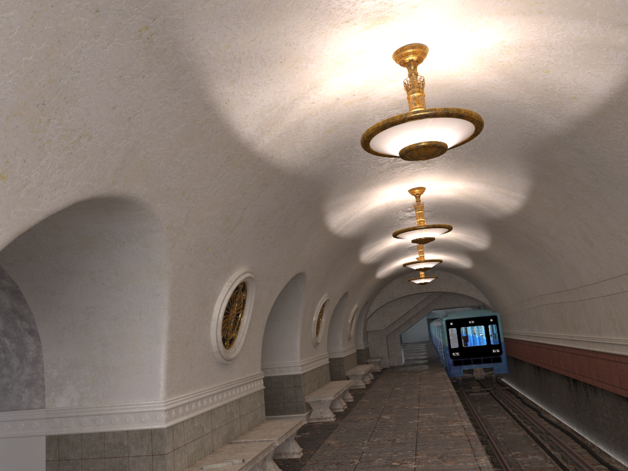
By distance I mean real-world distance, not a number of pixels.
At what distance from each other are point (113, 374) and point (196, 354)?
94 centimetres

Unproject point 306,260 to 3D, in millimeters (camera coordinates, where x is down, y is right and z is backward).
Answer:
(440, -125, -9637)

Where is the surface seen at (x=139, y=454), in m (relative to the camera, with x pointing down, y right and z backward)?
(2.11, -1.68, -5.22)

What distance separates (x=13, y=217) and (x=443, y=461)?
587 cm

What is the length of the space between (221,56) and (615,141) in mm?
3989

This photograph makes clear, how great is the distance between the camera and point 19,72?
268 cm

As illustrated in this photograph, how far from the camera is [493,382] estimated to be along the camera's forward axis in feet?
69.7

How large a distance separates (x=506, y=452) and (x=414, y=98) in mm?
9791

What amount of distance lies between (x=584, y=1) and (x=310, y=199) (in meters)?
4.31

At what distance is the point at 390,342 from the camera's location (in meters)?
25.4

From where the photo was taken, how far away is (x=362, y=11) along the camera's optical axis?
394cm

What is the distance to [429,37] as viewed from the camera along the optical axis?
174 inches

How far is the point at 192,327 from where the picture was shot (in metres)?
5.91

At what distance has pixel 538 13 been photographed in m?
3.98

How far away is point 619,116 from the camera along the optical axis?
16.2 feet

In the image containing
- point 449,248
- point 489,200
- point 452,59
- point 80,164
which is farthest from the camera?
point 449,248

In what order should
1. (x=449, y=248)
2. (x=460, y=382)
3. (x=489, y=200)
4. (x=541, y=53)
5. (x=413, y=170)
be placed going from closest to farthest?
1. (x=541, y=53)
2. (x=413, y=170)
3. (x=489, y=200)
4. (x=449, y=248)
5. (x=460, y=382)

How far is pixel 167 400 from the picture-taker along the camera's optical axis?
5.30 m

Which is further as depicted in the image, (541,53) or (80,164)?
(541,53)

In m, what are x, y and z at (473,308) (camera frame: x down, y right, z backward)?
(3.90, 8.46, -28.91)

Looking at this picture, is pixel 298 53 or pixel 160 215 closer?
pixel 298 53

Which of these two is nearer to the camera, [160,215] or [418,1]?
[418,1]

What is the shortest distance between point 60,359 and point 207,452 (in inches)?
74.9
